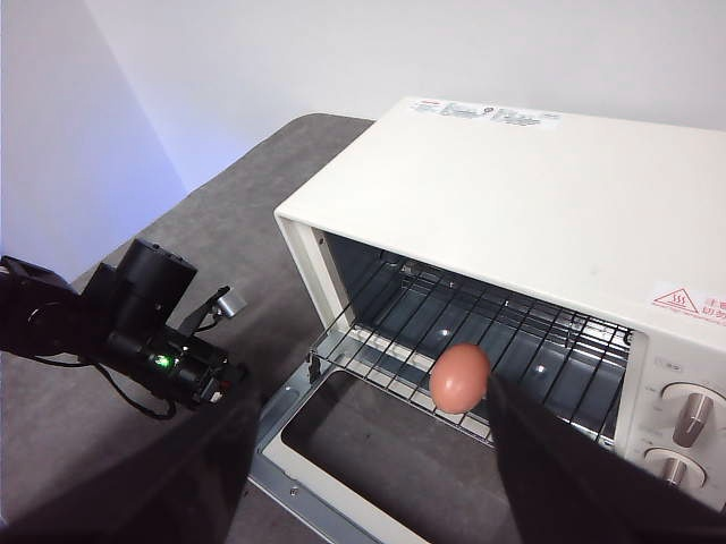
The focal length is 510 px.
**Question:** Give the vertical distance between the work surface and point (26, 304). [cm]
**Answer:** 23.0

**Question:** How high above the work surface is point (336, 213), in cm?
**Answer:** 20.4

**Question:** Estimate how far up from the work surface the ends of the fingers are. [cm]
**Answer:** 33.3

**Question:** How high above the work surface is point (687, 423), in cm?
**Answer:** 15.9

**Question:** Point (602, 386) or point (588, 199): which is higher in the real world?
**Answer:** point (588, 199)

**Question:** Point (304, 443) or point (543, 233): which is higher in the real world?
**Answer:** point (543, 233)

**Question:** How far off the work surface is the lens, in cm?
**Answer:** 43.6

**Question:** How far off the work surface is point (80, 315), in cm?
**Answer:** 19.7

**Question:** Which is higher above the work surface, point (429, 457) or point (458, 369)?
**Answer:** point (458, 369)

